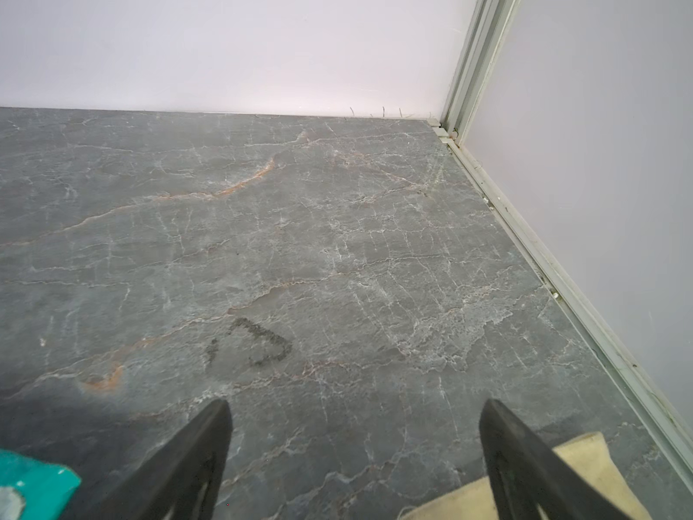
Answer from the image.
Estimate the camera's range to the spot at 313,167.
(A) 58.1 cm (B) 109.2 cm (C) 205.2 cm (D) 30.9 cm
D
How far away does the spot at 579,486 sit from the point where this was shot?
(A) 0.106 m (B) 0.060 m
B
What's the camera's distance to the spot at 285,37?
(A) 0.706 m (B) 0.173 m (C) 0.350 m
C
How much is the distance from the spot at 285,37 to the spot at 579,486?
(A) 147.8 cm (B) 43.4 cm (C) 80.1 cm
B
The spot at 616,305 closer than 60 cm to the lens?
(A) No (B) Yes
B
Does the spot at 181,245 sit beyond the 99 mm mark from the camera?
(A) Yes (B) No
A
